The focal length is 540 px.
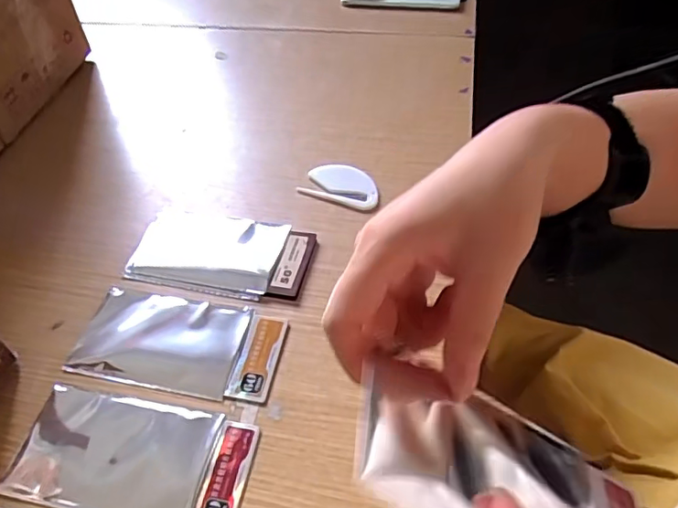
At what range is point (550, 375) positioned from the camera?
547 mm

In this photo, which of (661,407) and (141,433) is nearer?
(141,433)

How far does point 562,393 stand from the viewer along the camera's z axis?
1.755 ft

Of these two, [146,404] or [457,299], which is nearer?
[457,299]

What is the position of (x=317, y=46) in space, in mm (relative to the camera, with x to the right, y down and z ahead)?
(-28, -261, 670)

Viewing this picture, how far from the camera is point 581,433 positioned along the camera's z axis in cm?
50.7

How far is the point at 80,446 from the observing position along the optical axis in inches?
13.18

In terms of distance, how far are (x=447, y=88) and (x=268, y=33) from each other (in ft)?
0.84

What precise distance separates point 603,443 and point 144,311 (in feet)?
1.35

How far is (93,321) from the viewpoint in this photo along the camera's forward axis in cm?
39.7

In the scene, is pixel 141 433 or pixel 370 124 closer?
pixel 141 433

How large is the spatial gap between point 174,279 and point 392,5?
19.85 inches

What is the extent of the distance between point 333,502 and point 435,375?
0.393 feet

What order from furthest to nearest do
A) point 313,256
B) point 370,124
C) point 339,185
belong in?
point 370,124, point 339,185, point 313,256

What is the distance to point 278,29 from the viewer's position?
2.292 ft

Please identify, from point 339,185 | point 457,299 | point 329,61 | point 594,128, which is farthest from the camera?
point 329,61

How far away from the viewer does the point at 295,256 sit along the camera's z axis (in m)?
0.43

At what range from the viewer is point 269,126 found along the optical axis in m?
0.56

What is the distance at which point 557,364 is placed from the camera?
557mm

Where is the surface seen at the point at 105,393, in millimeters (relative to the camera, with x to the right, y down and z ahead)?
(-158, 94, 358)

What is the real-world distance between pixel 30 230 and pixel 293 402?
0.959ft

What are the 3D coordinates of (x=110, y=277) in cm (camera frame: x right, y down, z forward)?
(-18.4, 1.9, 42.5)

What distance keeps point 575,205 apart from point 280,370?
0.690 feet
